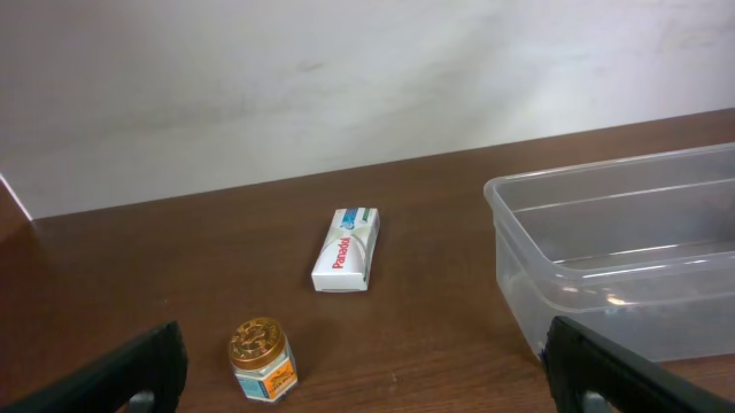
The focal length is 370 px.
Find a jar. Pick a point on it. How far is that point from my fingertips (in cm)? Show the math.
Where the fingertips would meet: at (364, 339), depth: about 9.5 cm
Jar: at (261, 357), depth: about 24.7 cm
Forward = object depth - fingertip depth = 24.7 - 9.5 = 15.2 cm
Right of the fingertips: about -7.1 cm
Down from the fingertips: about 6.6 cm
Distance = sqrt(forward^2 + right^2 + down^2) = sqrt(15.2^2 + (-7.1)^2 + 6.6^2) = 18.0 cm
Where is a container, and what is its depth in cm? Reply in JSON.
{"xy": [616, 227], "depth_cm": 34.0}
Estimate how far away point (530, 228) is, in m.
0.332
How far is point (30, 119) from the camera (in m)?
0.551
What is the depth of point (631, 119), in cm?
62.3
